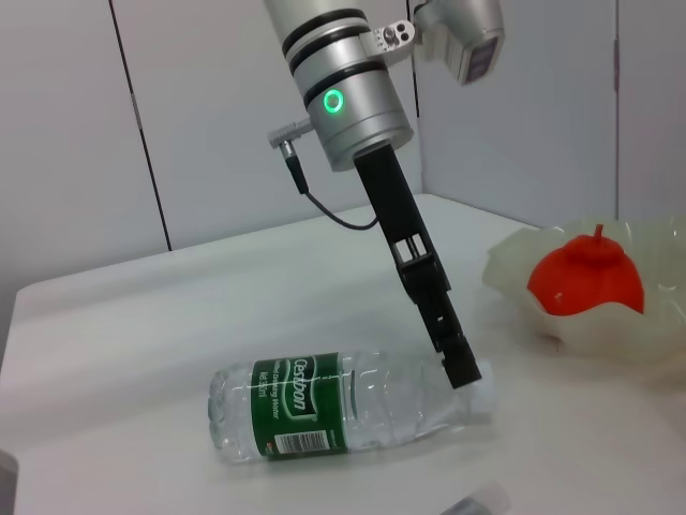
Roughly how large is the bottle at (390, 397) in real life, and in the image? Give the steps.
Actual size ≈ 17.7 cm
Opposite edges: (208, 414), (493, 388)
Size in the image = √((493 - 208)² + (414 - 388)²) = 286 px
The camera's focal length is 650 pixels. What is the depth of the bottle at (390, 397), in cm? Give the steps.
Distance from the camera = focal length · actual size / size in the image = 650 · 17.7 / 286 = 40.2 cm
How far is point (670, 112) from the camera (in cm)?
57.6
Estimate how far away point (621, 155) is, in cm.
64.2
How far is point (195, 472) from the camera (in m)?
0.420
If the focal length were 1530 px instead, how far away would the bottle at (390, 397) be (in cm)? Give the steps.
Distance from the camera = focal length · actual size / size in the image = 1530 · 17.7 / 286 = 94.7 cm
